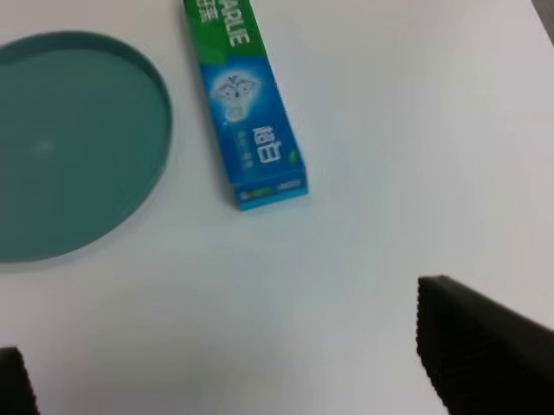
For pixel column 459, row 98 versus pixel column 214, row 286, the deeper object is pixel column 459, row 98.
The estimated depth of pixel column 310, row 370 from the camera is 30 centimeters.
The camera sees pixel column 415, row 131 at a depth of 38 centimeters.
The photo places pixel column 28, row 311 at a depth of 33 centimeters.
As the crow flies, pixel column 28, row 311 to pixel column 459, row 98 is 33 centimeters.
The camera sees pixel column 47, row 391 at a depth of 30 centimeters.
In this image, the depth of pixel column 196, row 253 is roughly 34 centimeters.
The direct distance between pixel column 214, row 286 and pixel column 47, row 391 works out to 11 centimeters.
